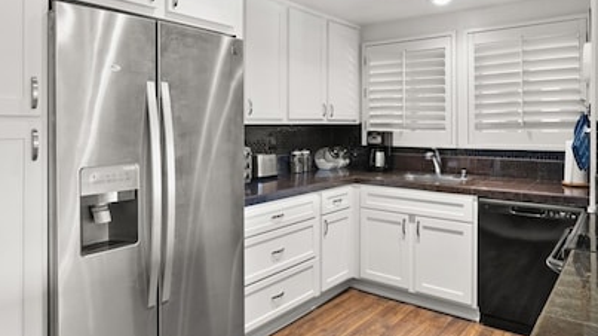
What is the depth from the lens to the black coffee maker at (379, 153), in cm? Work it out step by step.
Edge pixels: (379, 130), (379, 171)
Actual span parallel to the image plane ≈ 37.3 cm
Span in pixels = 171 − 130 = 41 px
Focal length ≈ 450 px
Depth = focal length × actual span ÷ span in pixels = 450 × 37.3 ÷ 41 = 409.4 cm
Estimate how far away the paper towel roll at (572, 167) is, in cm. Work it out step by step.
Edge pixels: (570, 140), (570, 187)
Actual span parallel to the image plane ≈ 30.8 cm
Span in pixels = 187 − 140 = 47 px
Depth = focal length × actual span ÷ span in pixels = 450 × 30.8 ÷ 47 = 294.9 cm
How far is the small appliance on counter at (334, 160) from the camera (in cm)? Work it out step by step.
Edge pixels: (313, 159), (349, 158)
Actual span parallel to the image plane ≈ 31.5 cm
Span in pixels = √((349 − 313)² + (159 − 158)²) = 36 px
Depth = focal length × actual span ÷ span in pixels = 450 × 31.5 ÷ 36 = 393.8 cm
